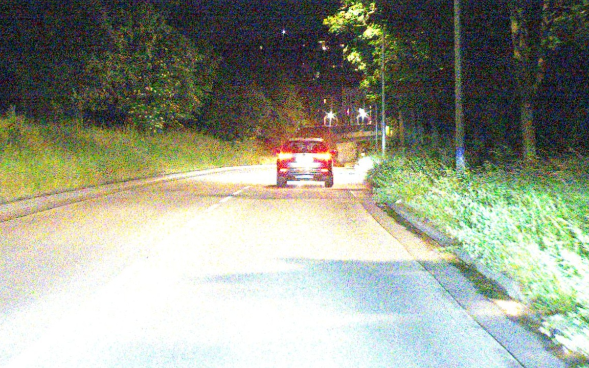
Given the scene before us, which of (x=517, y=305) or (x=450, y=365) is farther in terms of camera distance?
(x=517, y=305)

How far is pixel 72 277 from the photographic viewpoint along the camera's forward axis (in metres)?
18.3

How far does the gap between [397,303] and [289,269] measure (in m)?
3.61

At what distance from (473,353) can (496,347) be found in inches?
16.8

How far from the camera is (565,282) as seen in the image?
1548 centimetres

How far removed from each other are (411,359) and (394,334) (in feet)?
4.89

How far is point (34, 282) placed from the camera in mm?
17565

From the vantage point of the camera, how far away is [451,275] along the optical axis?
63.2 ft

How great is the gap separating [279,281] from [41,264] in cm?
310

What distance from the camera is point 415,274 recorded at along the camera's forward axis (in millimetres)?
19338

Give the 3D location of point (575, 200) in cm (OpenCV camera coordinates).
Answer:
(286, 17, 1782)

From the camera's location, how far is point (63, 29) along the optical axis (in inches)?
2265

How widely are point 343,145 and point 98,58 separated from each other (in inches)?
366

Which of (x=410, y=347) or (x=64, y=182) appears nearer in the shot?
(x=410, y=347)

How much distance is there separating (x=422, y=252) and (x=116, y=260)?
4.39 meters

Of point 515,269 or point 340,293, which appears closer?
point 340,293

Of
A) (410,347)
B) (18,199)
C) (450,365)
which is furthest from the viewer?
(18,199)

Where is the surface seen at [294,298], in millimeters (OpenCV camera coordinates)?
(-3, 1052, 16231)

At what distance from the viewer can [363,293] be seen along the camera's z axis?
55.6ft

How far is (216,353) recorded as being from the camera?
1210 cm

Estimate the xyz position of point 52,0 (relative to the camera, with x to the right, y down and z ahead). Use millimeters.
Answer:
(-8101, -6100, 58550)

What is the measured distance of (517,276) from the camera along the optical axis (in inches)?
687

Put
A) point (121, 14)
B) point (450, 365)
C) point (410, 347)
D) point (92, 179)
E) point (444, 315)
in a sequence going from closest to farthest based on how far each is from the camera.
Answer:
point (450, 365)
point (410, 347)
point (444, 315)
point (92, 179)
point (121, 14)
